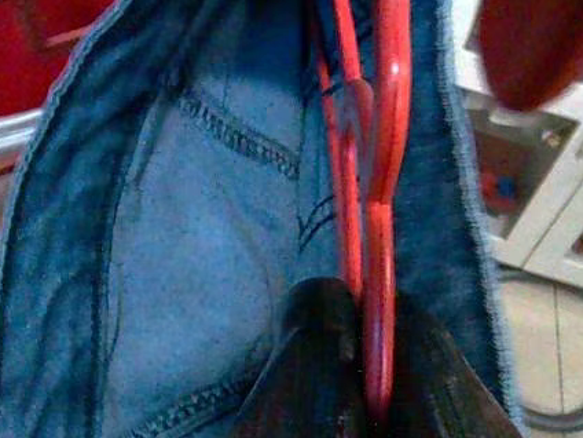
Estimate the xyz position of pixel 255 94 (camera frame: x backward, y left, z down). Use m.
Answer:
(-0.187, 0.012, -0.041)

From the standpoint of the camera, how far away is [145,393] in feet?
0.527

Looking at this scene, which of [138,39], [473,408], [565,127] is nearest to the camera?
[473,408]

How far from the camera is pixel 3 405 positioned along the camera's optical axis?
0.148m

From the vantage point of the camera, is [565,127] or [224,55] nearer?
[224,55]

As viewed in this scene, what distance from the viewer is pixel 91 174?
165 millimetres

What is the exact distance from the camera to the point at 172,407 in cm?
15.9

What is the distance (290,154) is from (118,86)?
0.058 m

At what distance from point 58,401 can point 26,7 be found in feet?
0.819

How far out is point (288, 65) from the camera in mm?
186

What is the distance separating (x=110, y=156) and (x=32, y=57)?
200mm

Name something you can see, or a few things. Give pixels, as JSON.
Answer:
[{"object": "red hanger", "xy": [380, 194]}]

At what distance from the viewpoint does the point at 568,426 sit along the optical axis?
884 millimetres

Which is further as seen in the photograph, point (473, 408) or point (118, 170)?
point (118, 170)

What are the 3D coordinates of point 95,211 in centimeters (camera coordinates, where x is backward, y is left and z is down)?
(-16.8, 5.9, -0.2)

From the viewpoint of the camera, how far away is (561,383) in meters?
0.960

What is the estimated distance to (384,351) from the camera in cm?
6.7

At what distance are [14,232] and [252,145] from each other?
7.8 cm
